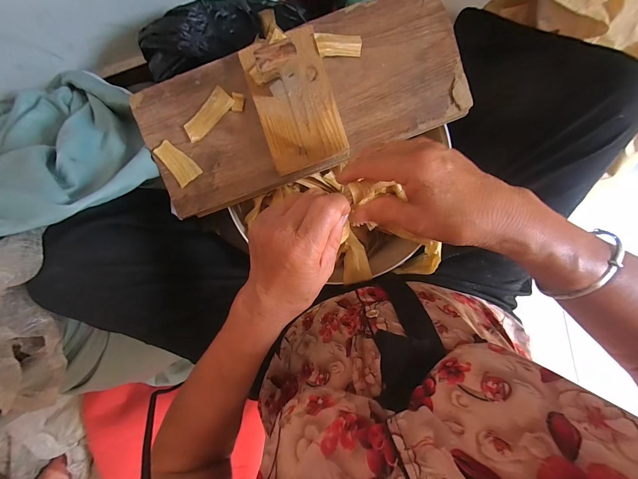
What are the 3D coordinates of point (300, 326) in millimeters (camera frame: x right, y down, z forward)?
(-23, 111, 367)

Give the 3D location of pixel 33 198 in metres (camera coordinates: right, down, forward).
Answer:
(-0.286, -0.041, 0.287)

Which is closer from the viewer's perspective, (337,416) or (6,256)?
(337,416)

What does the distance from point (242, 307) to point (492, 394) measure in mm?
200

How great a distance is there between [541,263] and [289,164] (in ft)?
0.854

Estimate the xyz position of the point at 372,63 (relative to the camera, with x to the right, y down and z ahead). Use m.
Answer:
(0.063, -0.208, 0.339)

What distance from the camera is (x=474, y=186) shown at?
0.208 meters

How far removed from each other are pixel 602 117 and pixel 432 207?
251 millimetres

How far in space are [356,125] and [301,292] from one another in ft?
0.737

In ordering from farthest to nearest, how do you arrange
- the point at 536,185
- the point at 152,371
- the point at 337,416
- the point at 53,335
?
the point at 152,371 > the point at 536,185 > the point at 53,335 > the point at 337,416

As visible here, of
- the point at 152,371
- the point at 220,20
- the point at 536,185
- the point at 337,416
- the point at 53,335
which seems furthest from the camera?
the point at 152,371

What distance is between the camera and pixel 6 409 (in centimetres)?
27.6

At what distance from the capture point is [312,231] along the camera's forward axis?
0.212m

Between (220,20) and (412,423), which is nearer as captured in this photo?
(412,423)

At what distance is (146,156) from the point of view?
1.143 feet

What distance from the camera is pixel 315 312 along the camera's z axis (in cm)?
36.5

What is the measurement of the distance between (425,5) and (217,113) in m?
0.274

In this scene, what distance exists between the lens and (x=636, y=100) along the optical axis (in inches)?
11.65

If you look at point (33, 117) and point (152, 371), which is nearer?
point (33, 117)

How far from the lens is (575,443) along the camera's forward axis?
0.152 meters

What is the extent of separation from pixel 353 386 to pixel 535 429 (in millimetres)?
142

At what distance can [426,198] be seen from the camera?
213 millimetres

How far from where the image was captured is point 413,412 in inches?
7.73
